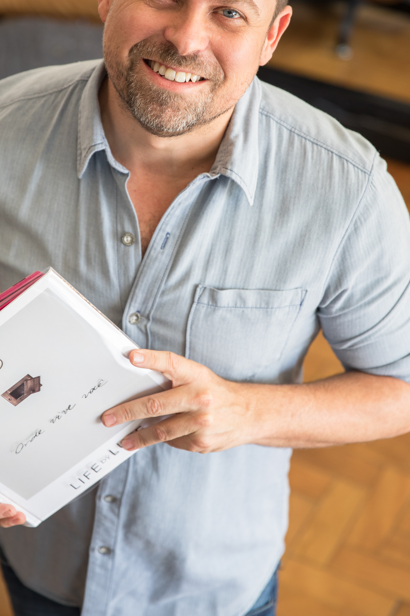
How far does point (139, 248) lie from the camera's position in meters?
1.05

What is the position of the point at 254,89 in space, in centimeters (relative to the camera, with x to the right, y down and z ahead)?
(6, -26, 108)

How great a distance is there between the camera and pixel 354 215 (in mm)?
1030

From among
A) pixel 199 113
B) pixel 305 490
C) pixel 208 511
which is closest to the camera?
pixel 199 113

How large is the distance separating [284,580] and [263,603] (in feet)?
3.12

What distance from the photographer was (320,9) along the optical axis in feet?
12.3

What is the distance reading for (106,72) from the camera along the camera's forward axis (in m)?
1.08

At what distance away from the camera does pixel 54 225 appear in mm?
1079

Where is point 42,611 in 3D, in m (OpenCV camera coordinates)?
(-0.23, 0.42, 1.31)

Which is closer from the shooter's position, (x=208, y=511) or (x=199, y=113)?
(x=199, y=113)

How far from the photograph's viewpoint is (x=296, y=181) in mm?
1041

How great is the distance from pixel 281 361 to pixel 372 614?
4.06 ft

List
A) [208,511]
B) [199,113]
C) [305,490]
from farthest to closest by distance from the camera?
[305,490] > [208,511] > [199,113]

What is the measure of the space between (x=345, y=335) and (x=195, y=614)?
1.39 feet

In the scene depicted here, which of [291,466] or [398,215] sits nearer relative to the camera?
[398,215]

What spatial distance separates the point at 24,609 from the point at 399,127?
2.42 m

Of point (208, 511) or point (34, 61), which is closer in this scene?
point (208, 511)

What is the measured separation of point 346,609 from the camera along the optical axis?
7.14 feet

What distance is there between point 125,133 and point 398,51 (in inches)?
106

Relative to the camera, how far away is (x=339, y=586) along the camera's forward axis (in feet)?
7.27

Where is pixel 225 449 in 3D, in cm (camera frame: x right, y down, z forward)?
(2, 16, 109)

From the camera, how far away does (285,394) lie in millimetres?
1092

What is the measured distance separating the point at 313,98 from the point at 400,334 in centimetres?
241
